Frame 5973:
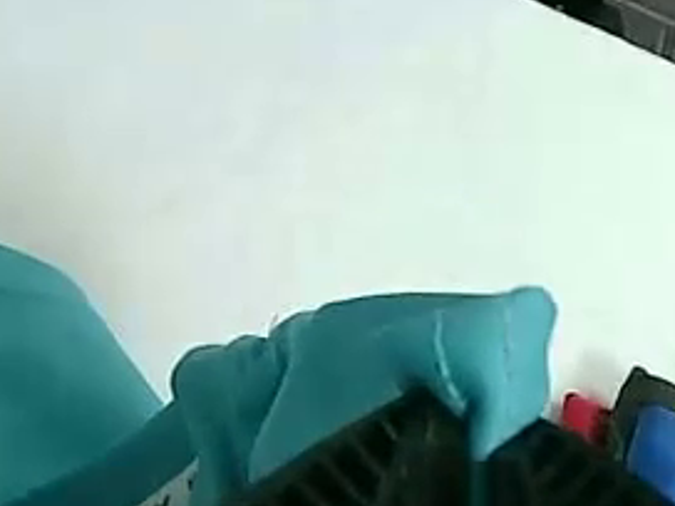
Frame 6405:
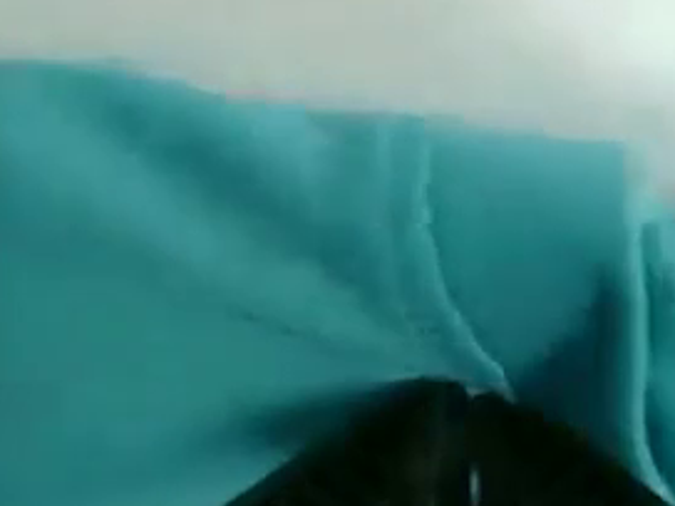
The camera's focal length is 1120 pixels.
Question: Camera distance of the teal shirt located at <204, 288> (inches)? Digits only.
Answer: 4.8

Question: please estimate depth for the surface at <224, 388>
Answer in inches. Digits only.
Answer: 4.9

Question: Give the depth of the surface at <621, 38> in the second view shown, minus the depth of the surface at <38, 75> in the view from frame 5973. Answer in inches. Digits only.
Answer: -10.7

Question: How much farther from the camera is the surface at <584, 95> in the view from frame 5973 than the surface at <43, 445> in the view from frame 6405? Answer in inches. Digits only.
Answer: 11.4

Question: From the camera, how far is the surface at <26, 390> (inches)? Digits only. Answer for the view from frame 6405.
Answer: 5.0

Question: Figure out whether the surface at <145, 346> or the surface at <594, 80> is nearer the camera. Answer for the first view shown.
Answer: surface at <145, 346>

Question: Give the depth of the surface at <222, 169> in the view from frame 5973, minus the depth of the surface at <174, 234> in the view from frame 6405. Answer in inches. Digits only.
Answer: 10.2

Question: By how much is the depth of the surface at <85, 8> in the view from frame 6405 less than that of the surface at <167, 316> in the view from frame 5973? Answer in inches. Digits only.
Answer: 9.2

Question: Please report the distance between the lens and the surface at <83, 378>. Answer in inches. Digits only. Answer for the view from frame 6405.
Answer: 5.0

